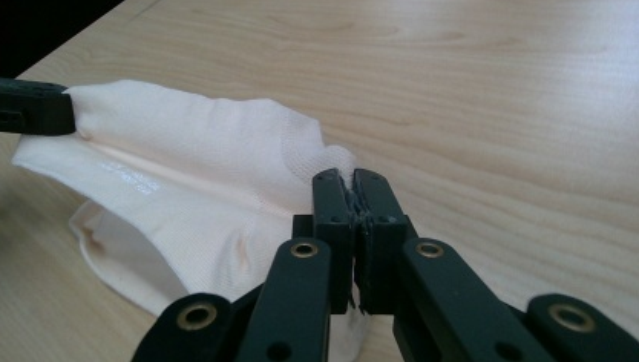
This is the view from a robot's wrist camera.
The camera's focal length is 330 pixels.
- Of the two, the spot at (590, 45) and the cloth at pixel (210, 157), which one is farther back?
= spot at (590, 45)
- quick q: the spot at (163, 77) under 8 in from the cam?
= No
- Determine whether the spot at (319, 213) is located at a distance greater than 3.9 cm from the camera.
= Yes
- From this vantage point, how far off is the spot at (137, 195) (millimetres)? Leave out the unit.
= 132
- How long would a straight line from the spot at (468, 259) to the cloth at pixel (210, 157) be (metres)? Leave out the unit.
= 0.118
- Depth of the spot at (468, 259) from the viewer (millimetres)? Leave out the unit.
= 148
